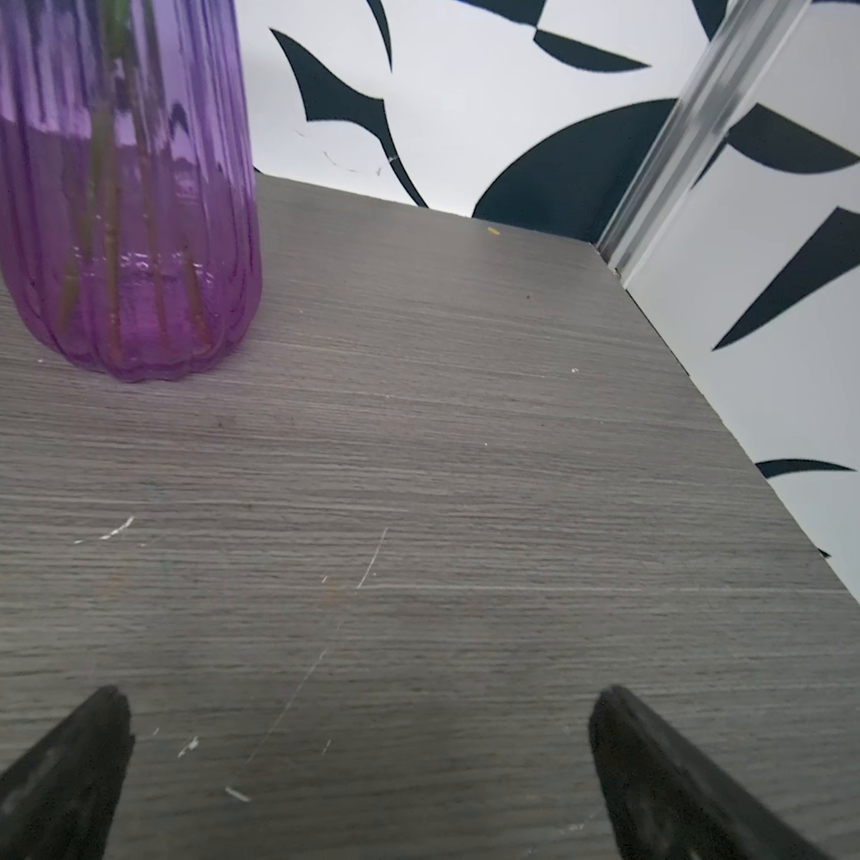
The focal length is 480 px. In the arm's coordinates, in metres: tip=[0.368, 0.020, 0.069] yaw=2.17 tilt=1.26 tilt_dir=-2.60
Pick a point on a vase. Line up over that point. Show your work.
Vase: at (111, 112)
Going straight down, the gripper lands at: (320, 787)
Error right in the picture ≈ -0.087 m
Error up in the picture ≈ 0.143 m
Picture right, in the arm's axes = (cos(yaw), sin(yaw)) = (cos(2.17), sin(2.17)) = (-0.564, 0.826)
Picture up, in the arm's axes = (-sin(yaw), cos(yaw)) = (-0.826, -0.564)
Move = error right × picture right + error up × picture up = -0.087 × (-0.564, 0.826) + 0.143 × (-0.826, -0.564) = (-0.069, -0.153) m
Goal = tip + move = (0.368, 0.020) + (-0.069, -0.153) = (0.299, -0.133) m
Distance to move = √((-0.069)² + (-0.153)²) = 0.168 m
Lined up to begin with (within 0.02 m)? 0.168 ≥ 0.02, so no
